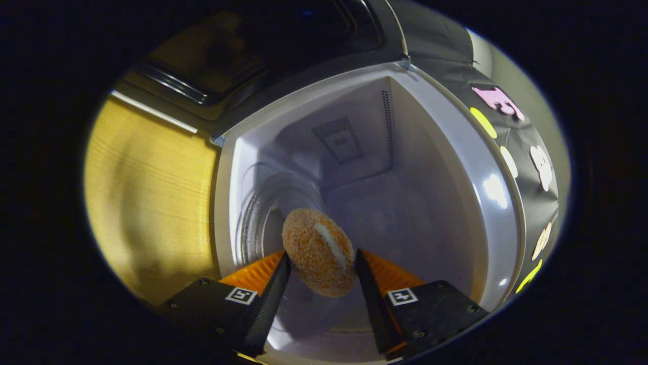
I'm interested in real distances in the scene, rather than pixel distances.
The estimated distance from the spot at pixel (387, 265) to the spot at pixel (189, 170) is 21.3 centimetres.
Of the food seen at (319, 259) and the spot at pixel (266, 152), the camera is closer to the food seen at (319, 259).
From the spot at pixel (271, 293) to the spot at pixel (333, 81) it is 18.7 centimetres.
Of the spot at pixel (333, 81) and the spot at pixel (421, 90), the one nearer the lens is the spot at pixel (421, 90).
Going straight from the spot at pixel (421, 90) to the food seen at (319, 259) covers 16.3 centimetres.
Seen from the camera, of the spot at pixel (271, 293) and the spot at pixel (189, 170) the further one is the spot at pixel (189, 170).
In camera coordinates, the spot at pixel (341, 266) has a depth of 10.7 centimetres.
